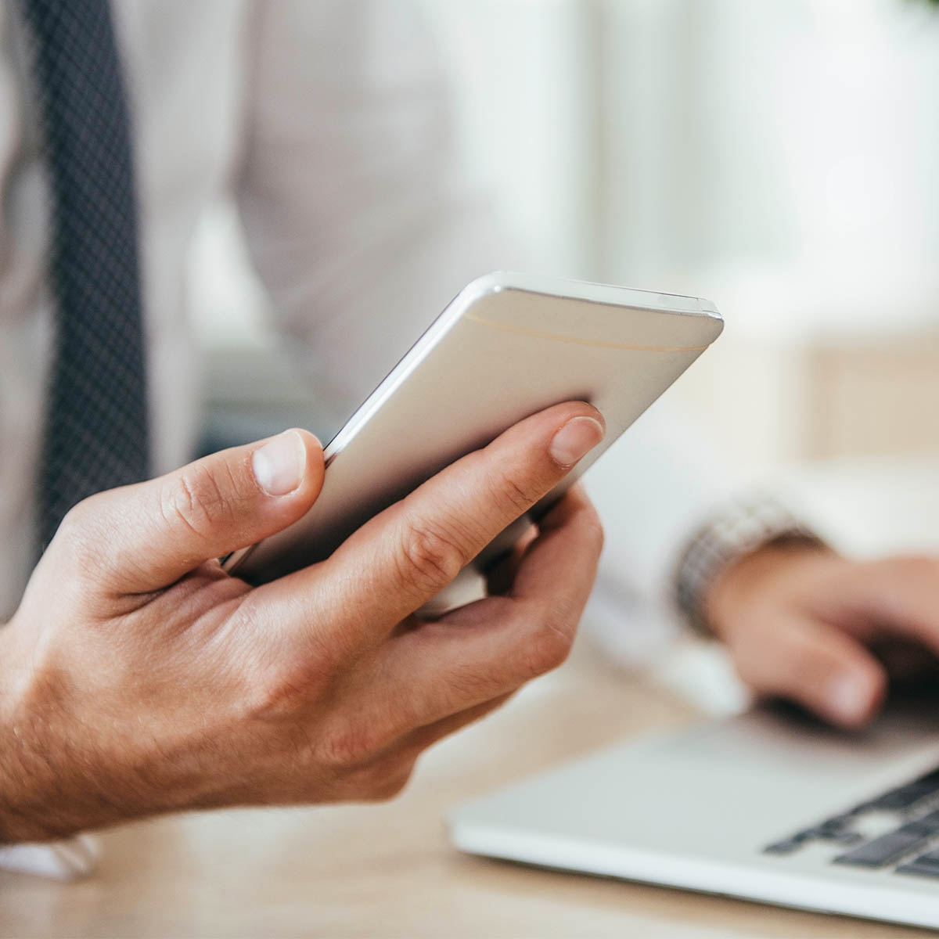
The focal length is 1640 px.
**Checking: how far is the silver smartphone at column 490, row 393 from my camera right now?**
~378 mm

